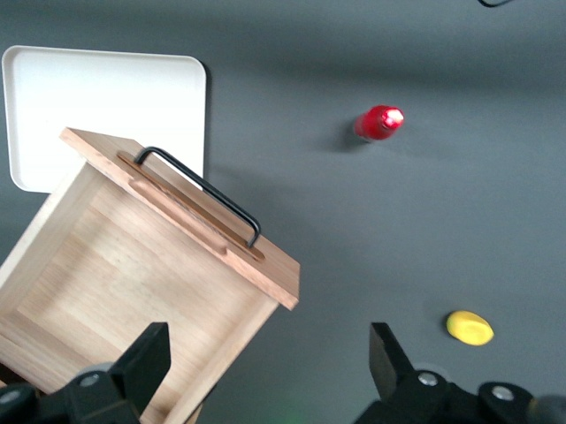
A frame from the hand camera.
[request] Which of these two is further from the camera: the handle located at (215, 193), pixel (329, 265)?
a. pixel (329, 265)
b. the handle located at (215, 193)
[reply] a. pixel (329, 265)
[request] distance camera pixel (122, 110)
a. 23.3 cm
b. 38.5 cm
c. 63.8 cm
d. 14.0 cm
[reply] c. 63.8 cm
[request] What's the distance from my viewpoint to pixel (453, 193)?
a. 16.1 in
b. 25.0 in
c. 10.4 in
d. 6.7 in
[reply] b. 25.0 in
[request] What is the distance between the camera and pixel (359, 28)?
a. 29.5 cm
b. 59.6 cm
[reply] b. 59.6 cm
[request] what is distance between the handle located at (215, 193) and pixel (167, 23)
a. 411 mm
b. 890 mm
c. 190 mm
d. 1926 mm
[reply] a. 411 mm
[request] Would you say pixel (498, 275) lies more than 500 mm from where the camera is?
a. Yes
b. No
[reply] a. Yes
